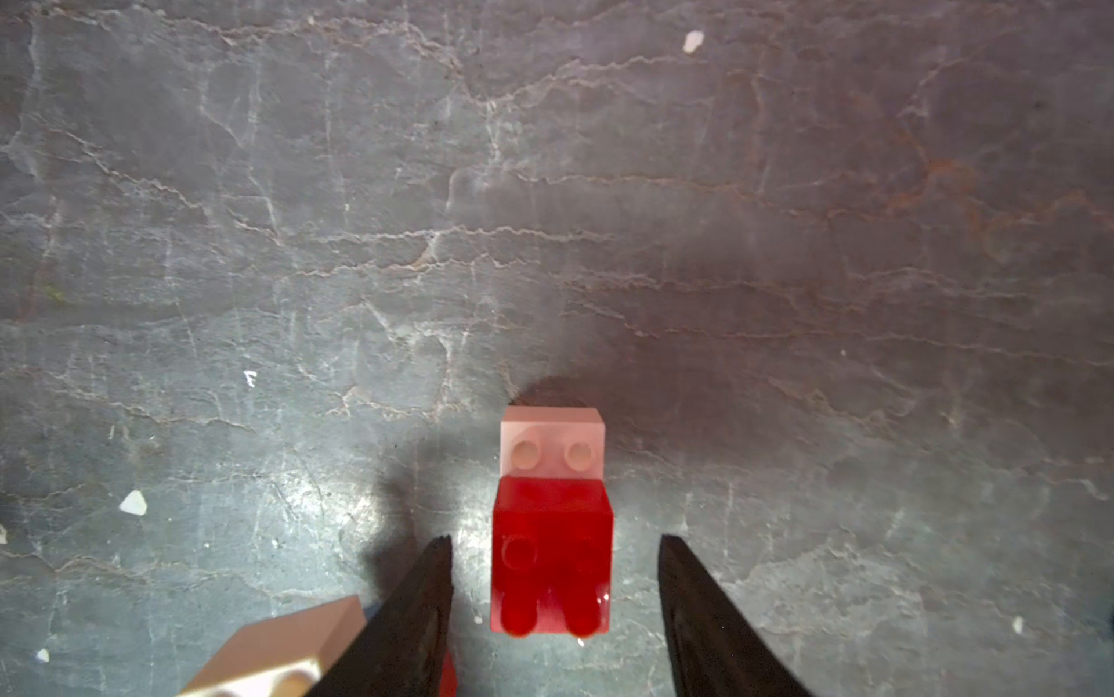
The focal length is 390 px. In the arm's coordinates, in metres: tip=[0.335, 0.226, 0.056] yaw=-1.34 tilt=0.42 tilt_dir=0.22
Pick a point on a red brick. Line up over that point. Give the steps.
Red brick: at (552, 530)
Spot straight below the gripper: (552, 555)
Error right in the picture ≈ 0.000 m
Error up in the picture ≈ 0.005 m
Picture right, in the arm's axes = (cos(yaw), sin(yaw)) = (cos(-1.34), sin(-1.34)) = (0.229, -0.973)
Picture up, in the arm's axes = (-sin(yaw), cos(yaw)) = (0.973, 0.229)
Move = error right × picture right + error up × picture up = 0.000 × (0.229, -0.973) + 0.005 × (0.973, 0.229) = (0.005, 0.001) m
Goal = tip + move = (0.335, 0.226) + (0.005, 0.001) = (0.340, 0.227) m
Length of the move = √(0.005² + 0.001²) = 0.005 m
Lined up to begin with (within 0.02 m)? 0.005 < 0.02, so yes
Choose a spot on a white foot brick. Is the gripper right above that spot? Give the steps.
White foot brick: at (552, 442)
Spot straight below the gripper: (552, 555)
Error right in the picture ≈ 0.000 m
Error up in the picture ≈ 0.021 m
Picture right, in the arm's axes = (cos(yaw), sin(yaw)) = (cos(-1.34), sin(-1.34)) = (0.229, -0.973)
Picture up, in the arm's axes = (-sin(yaw), cos(yaw)) = (0.973, 0.229)
Move = error right × picture right + error up × picture up = 0.000 × (0.229, -0.973) + 0.021 × (0.973, 0.229) = (0.020, 0.005) m
Goal = tip + move = (0.335, 0.226) + (0.020, 0.005) = (0.355, 0.231) m
Length of the move = √(0.020² + 0.005²) = 0.021 m
Lined up (within 0.02 m)? 0.021 ≥ 0.02, so no
